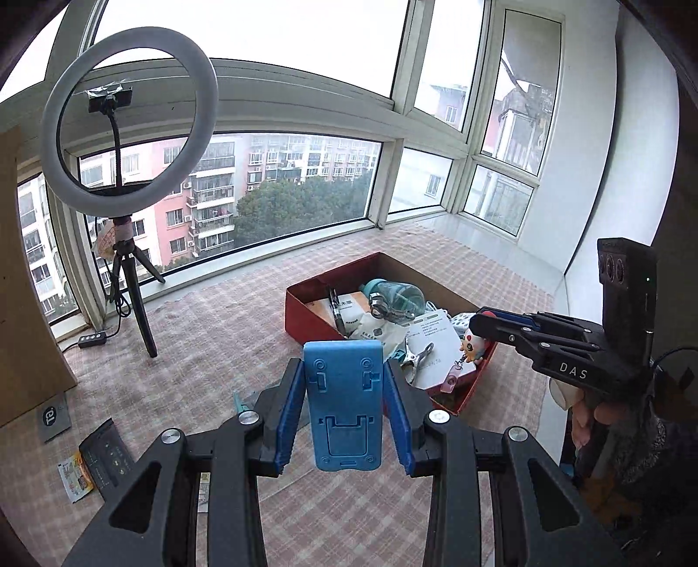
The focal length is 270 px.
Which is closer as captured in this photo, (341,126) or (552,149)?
(341,126)

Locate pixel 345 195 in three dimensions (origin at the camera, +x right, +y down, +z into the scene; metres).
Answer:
(0.002, -0.321, 0.812)

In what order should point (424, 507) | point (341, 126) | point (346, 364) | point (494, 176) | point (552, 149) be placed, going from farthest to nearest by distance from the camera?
1. point (494, 176)
2. point (552, 149)
3. point (341, 126)
4. point (424, 507)
5. point (346, 364)

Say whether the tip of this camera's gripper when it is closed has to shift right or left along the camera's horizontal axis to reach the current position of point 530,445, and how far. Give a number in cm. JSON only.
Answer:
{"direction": "right", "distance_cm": 5.6}

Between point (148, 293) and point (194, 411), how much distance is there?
0.289m

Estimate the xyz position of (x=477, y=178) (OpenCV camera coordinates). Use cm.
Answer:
(75.8, -67.3, 129.6)

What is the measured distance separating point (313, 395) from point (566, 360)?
148mm

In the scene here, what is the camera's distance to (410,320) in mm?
403

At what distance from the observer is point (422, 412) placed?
8.2 cm

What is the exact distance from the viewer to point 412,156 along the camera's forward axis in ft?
3.200

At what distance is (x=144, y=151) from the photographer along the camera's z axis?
1.066ft

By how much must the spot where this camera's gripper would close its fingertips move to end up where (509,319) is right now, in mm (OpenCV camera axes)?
(129, -16, 51)

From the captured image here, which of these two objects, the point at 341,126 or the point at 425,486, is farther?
the point at 341,126

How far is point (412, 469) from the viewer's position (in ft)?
0.215

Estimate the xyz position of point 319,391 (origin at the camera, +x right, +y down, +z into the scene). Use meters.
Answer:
(-0.012, 0.044, 0.119)

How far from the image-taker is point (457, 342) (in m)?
0.360

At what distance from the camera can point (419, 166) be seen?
1057mm

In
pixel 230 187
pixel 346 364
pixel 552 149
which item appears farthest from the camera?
pixel 552 149

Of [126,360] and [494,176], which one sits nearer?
[126,360]

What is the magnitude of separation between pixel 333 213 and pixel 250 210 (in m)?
0.299

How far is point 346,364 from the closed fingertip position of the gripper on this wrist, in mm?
14

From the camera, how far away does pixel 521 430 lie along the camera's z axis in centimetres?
6.4

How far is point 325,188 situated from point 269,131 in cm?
27.6

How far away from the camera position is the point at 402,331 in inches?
14.73

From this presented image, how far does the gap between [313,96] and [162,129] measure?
1.028 feet

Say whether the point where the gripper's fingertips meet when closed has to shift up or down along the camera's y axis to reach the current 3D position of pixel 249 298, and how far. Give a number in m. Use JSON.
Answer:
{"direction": "up", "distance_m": 0.030}

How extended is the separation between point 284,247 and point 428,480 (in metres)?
0.604
